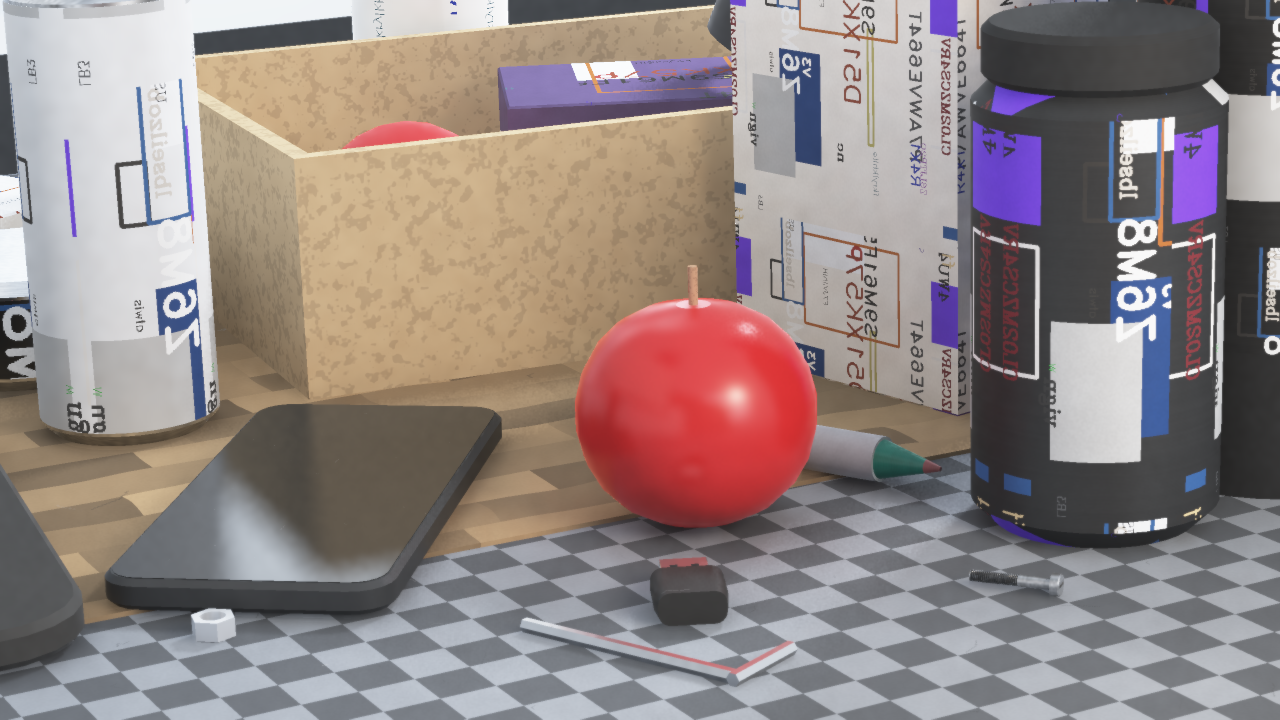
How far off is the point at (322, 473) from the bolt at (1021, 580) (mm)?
My estimate is 198 mm.
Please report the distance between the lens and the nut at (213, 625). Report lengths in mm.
Estimated at 696 mm.
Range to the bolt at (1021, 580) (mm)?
712 mm from the camera.
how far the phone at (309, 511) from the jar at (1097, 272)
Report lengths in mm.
That's roughly 212 mm.
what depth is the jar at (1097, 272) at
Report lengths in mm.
Around 717 mm.
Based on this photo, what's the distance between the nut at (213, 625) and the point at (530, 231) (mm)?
244 mm or so.
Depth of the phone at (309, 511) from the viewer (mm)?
The depth is 761 mm.
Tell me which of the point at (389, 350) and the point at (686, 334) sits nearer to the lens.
The point at (686, 334), by the look of it.
